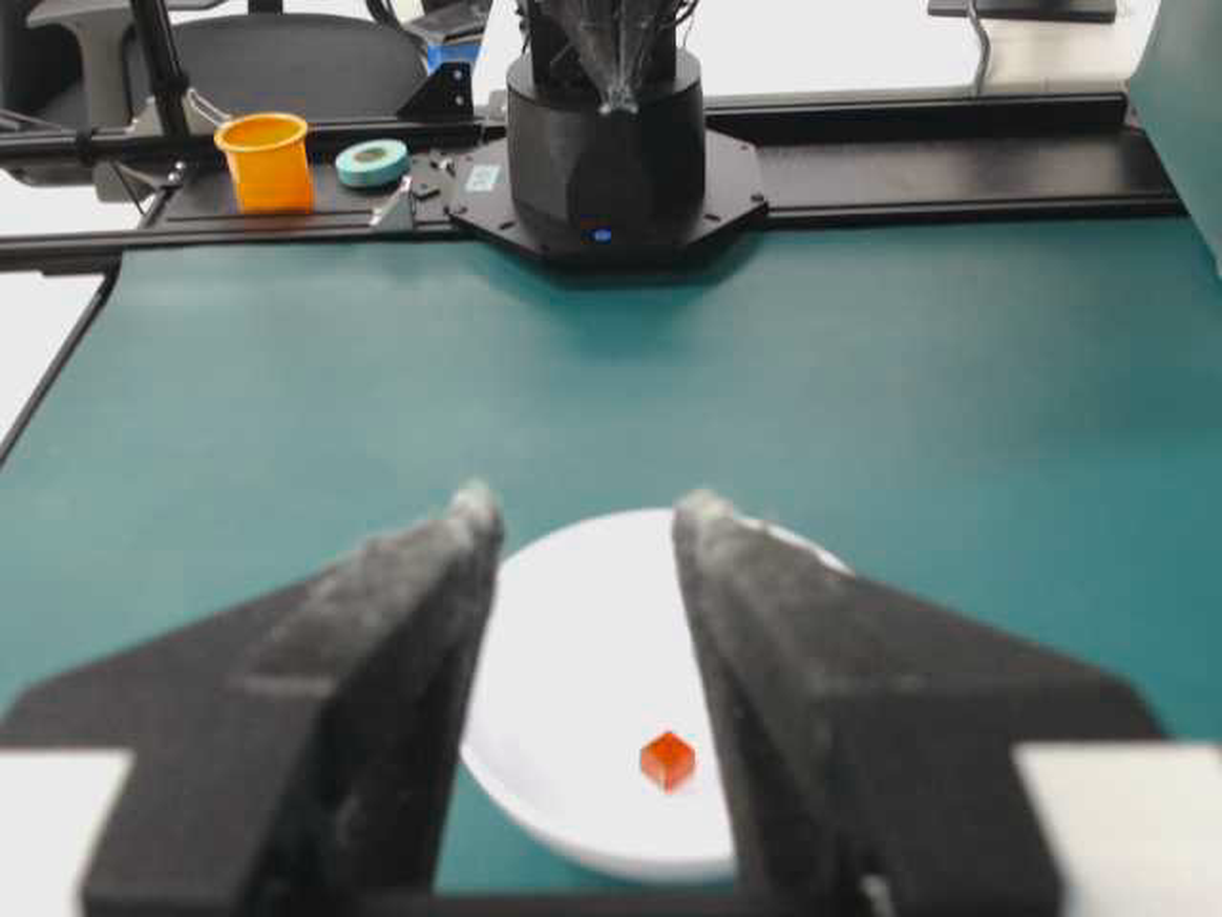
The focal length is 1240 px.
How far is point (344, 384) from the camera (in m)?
0.66
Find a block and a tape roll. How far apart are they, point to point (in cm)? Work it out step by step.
Block: at (667, 759), depth ≈ 43.3 cm
Tape roll: at (375, 161), depth ≈ 85.4 cm
Difference in the image plane ≈ 36.2 cm
Depth difference = 85.4 − 43.3 = 42.1 cm
Straight-line distance = √(difference in the image plane² + depth difference²) = √(36.2² + 42.1²) = 55.5 cm
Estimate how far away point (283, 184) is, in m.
0.80
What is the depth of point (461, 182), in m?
0.82
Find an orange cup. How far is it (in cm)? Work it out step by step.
Position in the image: (268, 161)
Edge pixels: (228, 170), (305, 160)
Size in pixels = √((305 − 228)² + (170 − 160)²) = 78 px
Physical size ≈ 5.0 cm
Depth = focal length × physical size ÷ size in pixels = 1240 × 5.0 ÷ 78 = 79.5 cm
